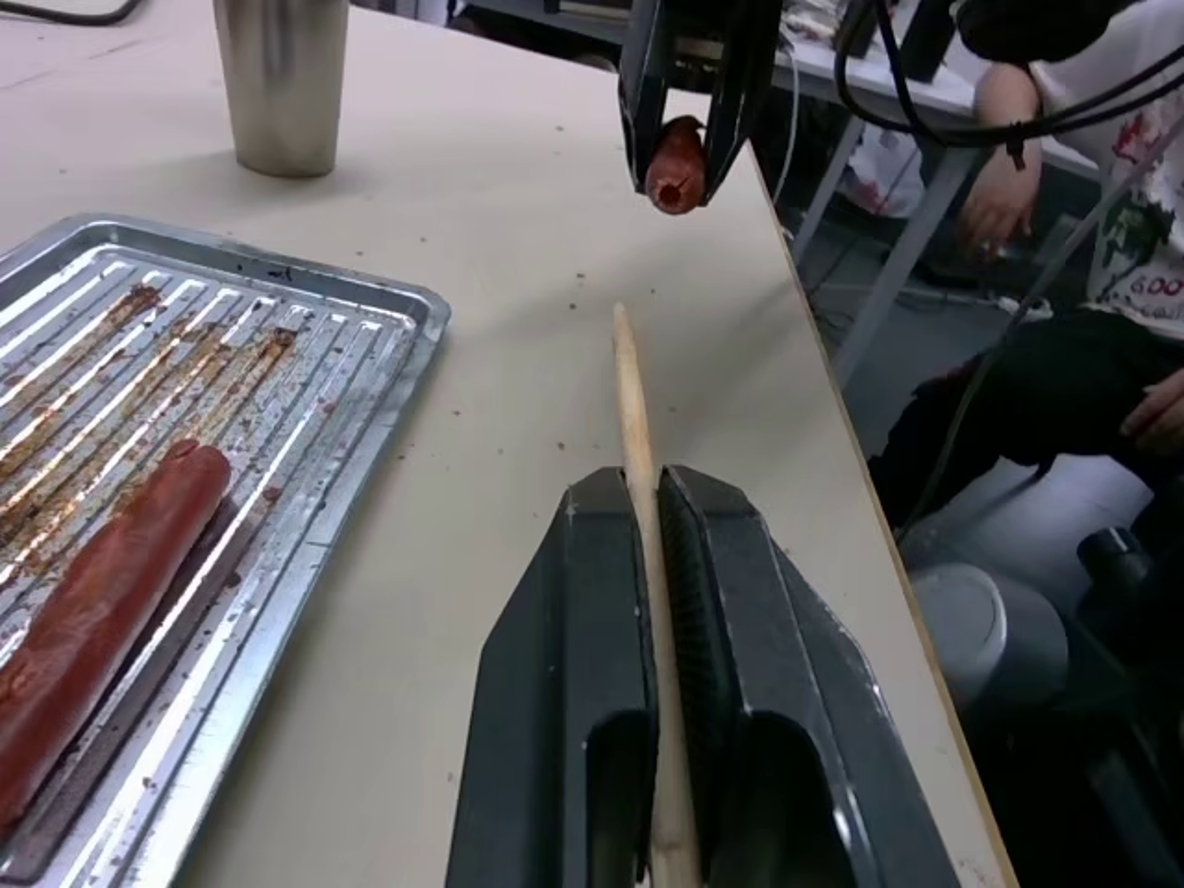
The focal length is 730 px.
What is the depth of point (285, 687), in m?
0.158
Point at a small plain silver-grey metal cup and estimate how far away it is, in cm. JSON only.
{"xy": [282, 47], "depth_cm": 32.0}
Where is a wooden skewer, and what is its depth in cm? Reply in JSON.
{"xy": [672, 822], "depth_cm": 6.6}
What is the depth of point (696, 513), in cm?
7.8
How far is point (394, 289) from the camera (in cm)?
27.7
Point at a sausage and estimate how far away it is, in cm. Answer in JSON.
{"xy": [84, 629], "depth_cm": 14.5}
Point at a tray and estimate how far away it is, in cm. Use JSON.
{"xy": [150, 333], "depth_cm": 23.9}
